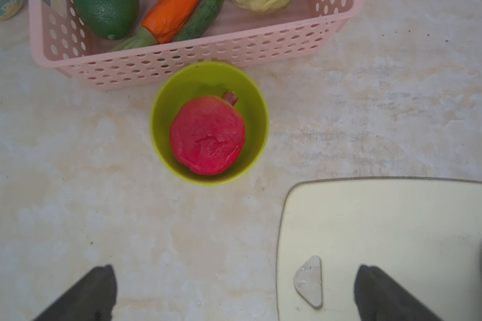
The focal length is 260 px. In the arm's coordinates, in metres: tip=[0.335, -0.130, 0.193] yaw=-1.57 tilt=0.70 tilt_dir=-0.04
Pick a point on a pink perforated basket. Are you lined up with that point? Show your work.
Pink perforated basket: at (193, 58)
Spot straight below the gripper: (220, 217)
Offset right in the picture: about -0.028 m
Offset up in the picture: about 0.145 m
Picture right, in the arm's axes = (cos(yaw), sin(yaw)) = (cos(-1.57), sin(-1.57)) = (0.001, -1.000)
Picture up, in the arm's axes = (-sin(yaw), cos(yaw)) = (1.000, 0.001)
Move = offset right * picture right + offset up * picture up = -0.028 * (0.001, -1.000) + 0.145 * (1.000, 0.001) = (0.145, 0.028) m
New position = tip + move = (0.335, -0.130) + (0.145, 0.028) = (0.480, -0.102) m
Length of the move = sqrt(0.145^2 + 0.028^2) = 0.148 m
Lined up (within 0.02 m)? 0.148 >= 0.02, so no
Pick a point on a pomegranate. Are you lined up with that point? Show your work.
Pomegranate: at (207, 135)
Spot straight below the gripper: (220, 217)
Offset right in the picture: about -0.012 m
Offset up in the picture: about 0.068 m
Picture right, in the arm's axes = (cos(yaw), sin(yaw)) = (cos(-1.57), sin(-1.57)) = (0.001, -1.000)
Picture up, in the arm's axes = (-sin(yaw), cos(yaw)) = (1.000, 0.001)
Move = offset right * picture right + offset up * picture up = -0.012 * (0.001, -1.000) + 0.068 * (1.000, 0.001) = (0.068, 0.012) m
New position = tip + move = (0.335, -0.130) + (0.068, 0.012) = (0.403, -0.118) m
Length of the move = sqrt(0.068^2 + 0.012^2) = 0.069 m
Lined up (within 0.02 m)? 0.069 >= 0.02, so no
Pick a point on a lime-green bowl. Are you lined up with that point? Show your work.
Lime-green bowl: at (164, 114)
Spot straight below the gripper: (220, 217)
Offset right in the picture: about -0.055 m
Offset up in the picture: about 0.093 m
Picture right, in the arm's axes = (cos(yaw), sin(yaw)) = (cos(-1.57), sin(-1.57)) = (0.001, -1.000)
Picture up, in the arm's axes = (-sin(yaw), cos(yaw)) = (1.000, 0.001)
Move = offset right * picture right + offset up * picture up = -0.055 * (0.001, -1.000) + 0.093 * (1.000, 0.001) = (0.093, 0.055) m
New position = tip + move = (0.335, -0.130) + (0.093, 0.055) = (0.428, -0.075) m
Length of the move = sqrt(0.093^2 + 0.055^2) = 0.108 m
Lined up (within 0.02 m)? 0.108 >= 0.02, so no
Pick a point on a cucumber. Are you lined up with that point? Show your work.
Cucumber: at (205, 9)
Spot straight below the gripper: (220, 217)
Offset right in the picture: about -0.018 m
Offset up in the picture: about 0.210 m
Picture right, in the arm's axes = (cos(yaw), sin(yaw)) = (cos(-1.57), sin(-1.57)) = (0.001, -1.000)
Picture up, in the arm's axes = (-sin(yaw), cos(yaw)) = (1.000, 0.001)
Move = offset right * picture right + offset up * picture up = -0.018 * (0.001, -1.000) + 0.210 * (1.000, 0.001) = (0.210, 0.018) m
New position = tip + move = (0.335, -0.130) + (0.210, 0.018) = (0.545, -0.112) m
Length of the move = sqrt(0.210^2 + 0.018^2) = 0.211 m
Lined up (within 0.02 m)? 0.211 >= 0.02, so no
